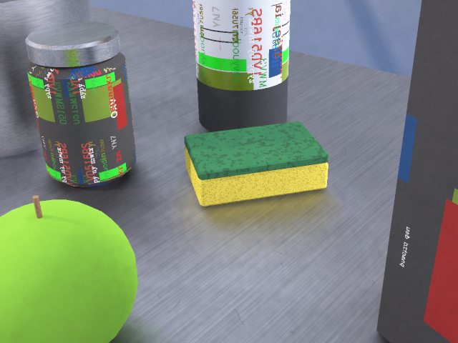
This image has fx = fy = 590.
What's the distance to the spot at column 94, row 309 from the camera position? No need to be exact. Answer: 24 cm
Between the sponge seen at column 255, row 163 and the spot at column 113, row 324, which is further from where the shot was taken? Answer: The sponge seen at column 255, row 163
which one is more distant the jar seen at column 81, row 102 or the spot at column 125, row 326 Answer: The jar seen at column 81, row 102
